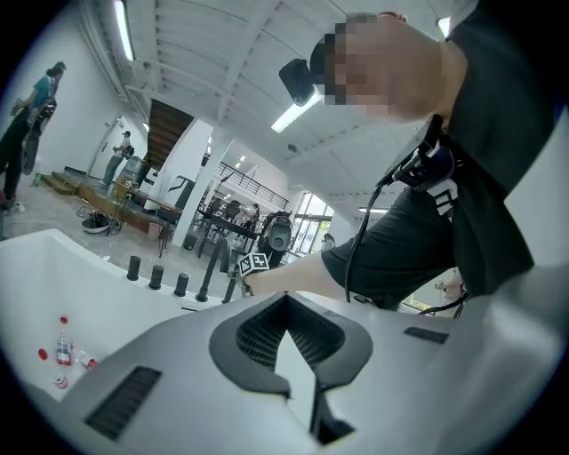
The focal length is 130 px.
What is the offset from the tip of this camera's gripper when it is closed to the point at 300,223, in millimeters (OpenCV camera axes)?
(630, -202, 5598)

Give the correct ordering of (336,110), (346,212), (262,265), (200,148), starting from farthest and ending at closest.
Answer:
(346,212) → (200,148) → (336,110) → (262,265)

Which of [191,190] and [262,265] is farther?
[191,190]

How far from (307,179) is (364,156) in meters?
1.846

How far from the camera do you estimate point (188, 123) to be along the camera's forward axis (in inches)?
96.33

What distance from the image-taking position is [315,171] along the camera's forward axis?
11.087 feet

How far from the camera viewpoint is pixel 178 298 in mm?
406

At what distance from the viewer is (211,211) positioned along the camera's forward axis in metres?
4.494

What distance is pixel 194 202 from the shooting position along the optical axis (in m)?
2.377

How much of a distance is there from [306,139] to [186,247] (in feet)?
10.665

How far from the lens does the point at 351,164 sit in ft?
8.256

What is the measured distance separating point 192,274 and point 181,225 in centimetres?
120.5

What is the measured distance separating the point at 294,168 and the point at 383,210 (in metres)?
2.586

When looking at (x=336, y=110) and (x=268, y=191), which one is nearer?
(x=336, y=110)

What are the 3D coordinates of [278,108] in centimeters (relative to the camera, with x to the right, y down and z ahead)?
(-11.0, -201.7, 184.9)

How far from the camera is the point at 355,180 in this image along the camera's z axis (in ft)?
9.749

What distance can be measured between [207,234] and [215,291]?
127.9cm

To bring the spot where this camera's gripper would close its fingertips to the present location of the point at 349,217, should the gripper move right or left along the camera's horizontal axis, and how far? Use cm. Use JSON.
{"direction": "right", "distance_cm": 241.2}

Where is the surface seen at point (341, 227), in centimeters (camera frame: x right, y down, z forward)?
(233.0, 4.0, 527.4)

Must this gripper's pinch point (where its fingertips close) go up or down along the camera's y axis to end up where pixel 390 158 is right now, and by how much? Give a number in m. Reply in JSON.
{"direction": "up", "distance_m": 1.250}

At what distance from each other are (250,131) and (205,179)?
152.7 centimetres

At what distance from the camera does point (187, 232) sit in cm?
236.3

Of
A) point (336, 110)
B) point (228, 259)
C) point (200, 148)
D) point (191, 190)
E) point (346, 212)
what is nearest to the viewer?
point (228, 259)

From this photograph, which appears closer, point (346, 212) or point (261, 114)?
point (261, 114)

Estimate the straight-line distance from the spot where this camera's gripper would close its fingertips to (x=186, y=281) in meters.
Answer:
0.549

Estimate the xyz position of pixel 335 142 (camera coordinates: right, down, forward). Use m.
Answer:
(0.850, -1.426, 1.969)

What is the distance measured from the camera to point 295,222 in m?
5.801
